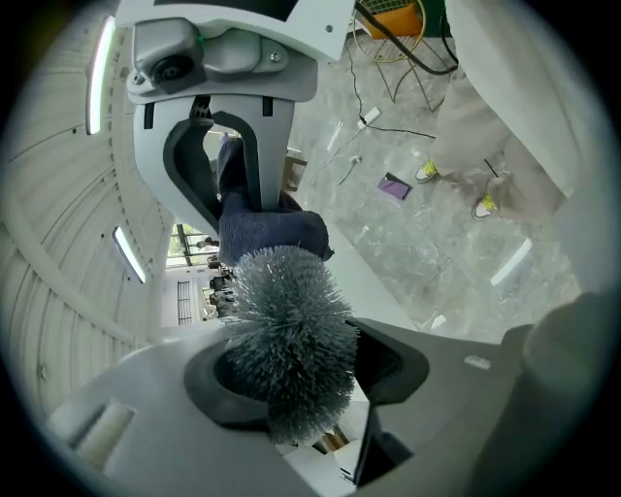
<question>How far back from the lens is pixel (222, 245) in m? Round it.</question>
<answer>0.09</answer>
